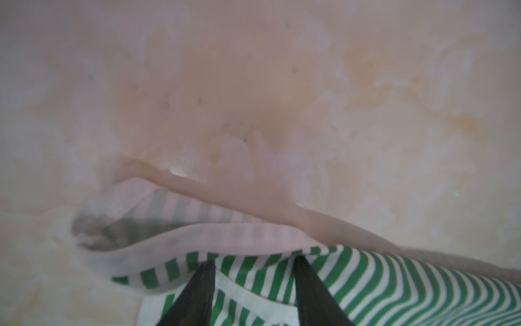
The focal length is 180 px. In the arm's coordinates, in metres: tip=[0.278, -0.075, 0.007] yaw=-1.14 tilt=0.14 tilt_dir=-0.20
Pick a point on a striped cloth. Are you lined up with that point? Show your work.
Striped cloth: pixel (394, 293)
Where the gripper would land: (253, 268)
Error right in the image ~ 0.078 m
Error up in the image ~ -0.017 m
Image right, in the arm's axes = (cos(yaw), sin(yaw)) = (cos(-1.14), sin(-1.14)) = (0.418, -0.909)
Image up, in the arm's axes = (-sin(yaw), cos(yaw)) = (0.909, 0.418)
Move = error right * image right + error up * image up = 0.078 * (0.418, -0.909) + (-0.017) * (0.909, 0.418) = (0.017, -0.078) m
Target = tip + move = (0.278, -0.075) + (0.017, -0.078) = (0.295, -0.153) m
Length of the move = sqrt(0.017**2 + (-0.078)**2) = 0.080 m
Lined up (within 0.02 m)? 0.080 >= 0.02, so no
